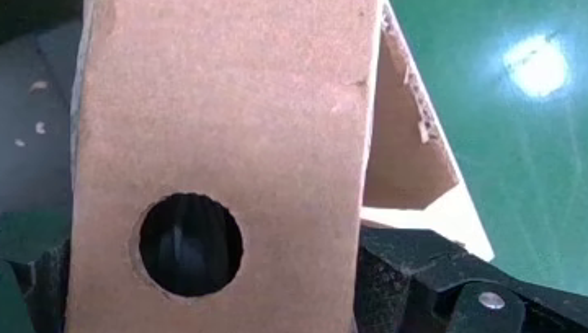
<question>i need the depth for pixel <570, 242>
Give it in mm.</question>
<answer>809</answer>
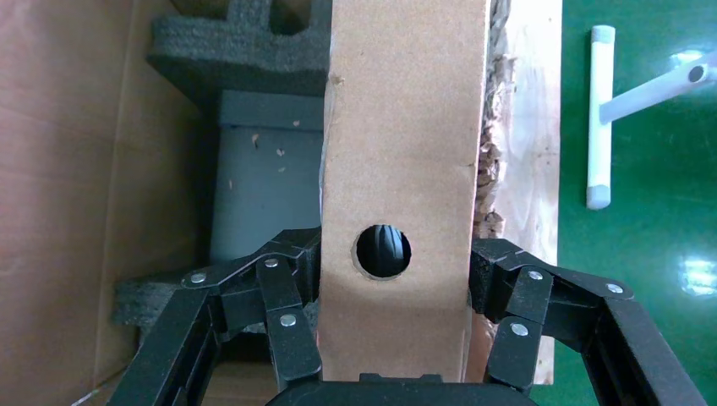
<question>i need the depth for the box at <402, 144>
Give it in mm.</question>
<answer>120</answer>
